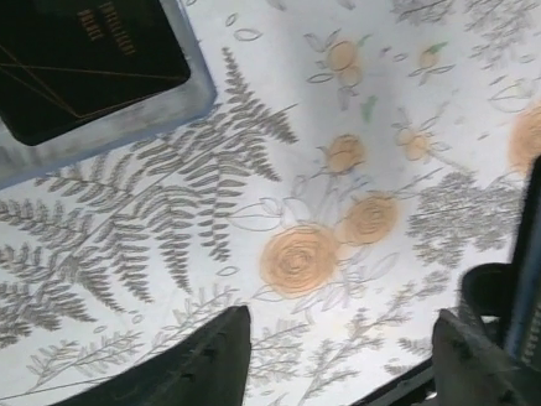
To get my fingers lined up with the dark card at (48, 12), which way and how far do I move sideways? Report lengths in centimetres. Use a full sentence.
Relative to the jaws, the side-to-side position of the dark card at (48, 12) is 7.8 centimeters to the left.

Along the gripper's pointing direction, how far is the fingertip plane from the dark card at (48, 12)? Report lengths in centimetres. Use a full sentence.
Along where the gripper points, the separation between its tips and the dark card at (48, 12) is 5.9 centimeters.

